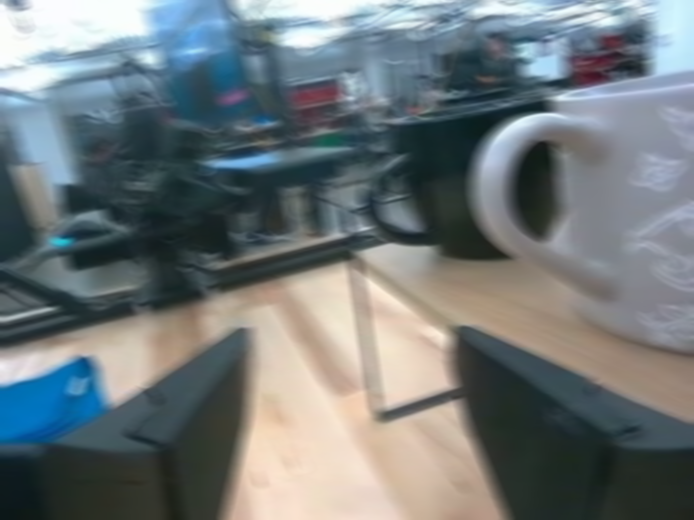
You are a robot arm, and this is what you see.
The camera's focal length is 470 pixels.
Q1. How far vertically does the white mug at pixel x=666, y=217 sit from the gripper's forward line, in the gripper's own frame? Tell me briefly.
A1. Just 1.7 cm up.

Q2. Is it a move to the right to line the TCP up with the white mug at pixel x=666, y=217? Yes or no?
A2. Yes

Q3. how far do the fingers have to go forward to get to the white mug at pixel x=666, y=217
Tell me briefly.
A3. About 4.9 cm, forward only.

